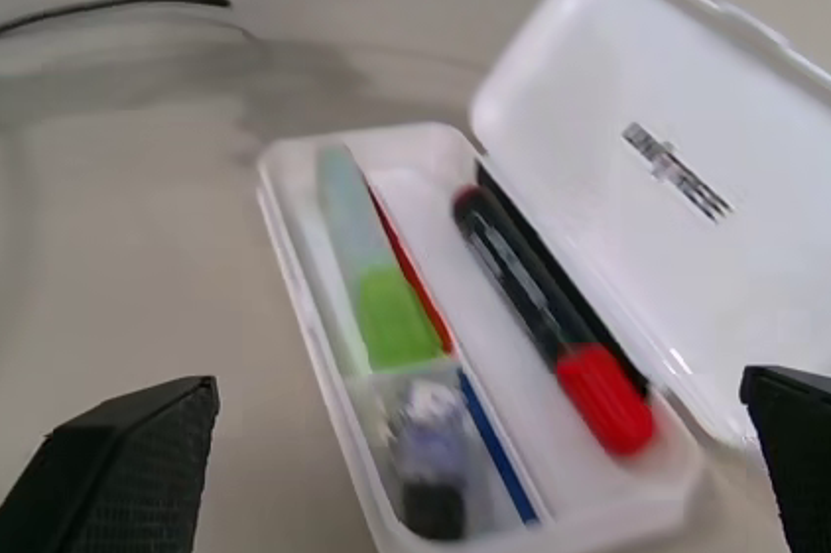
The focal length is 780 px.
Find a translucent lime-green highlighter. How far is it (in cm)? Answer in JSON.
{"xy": [398, 333], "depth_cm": 24.8}
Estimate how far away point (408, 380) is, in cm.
23.6
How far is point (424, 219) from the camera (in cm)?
32.8
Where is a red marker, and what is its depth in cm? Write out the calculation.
Location: (595, 382)
Edge pixels: (530, 335), (572, 305)
Span in pixels = sqrt((572 - 530)**2 + (335 - 305)**2) = 52 px
True span ~ 1.7 cm
Distance from the camera = focal length * true span / span in pixels = 780 * 1.7 / 52 = 25.5 cm
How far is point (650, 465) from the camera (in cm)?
23.3
